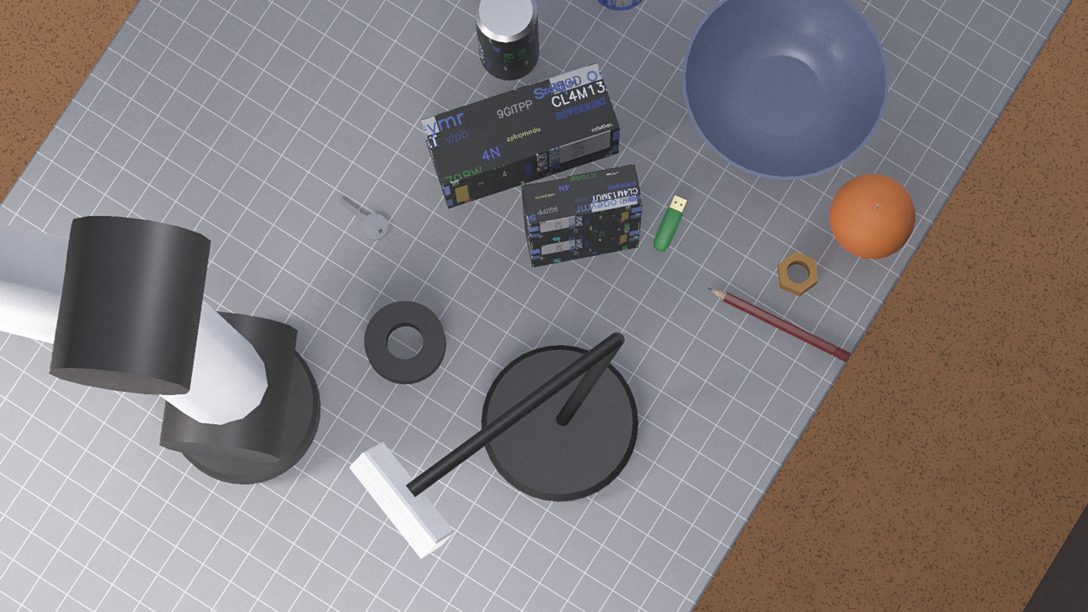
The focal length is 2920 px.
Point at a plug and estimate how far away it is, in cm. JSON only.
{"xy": [669, 223], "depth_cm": 254.0}
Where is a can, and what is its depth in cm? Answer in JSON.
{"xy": [507, 36], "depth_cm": 244.5}
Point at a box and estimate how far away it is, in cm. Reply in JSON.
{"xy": [522, 135], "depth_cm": 247.0}
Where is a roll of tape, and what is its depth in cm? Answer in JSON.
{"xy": [393, 321], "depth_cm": 251.8}
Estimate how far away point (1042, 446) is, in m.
3.43
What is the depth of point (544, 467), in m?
2.49
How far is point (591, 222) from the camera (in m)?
2.40
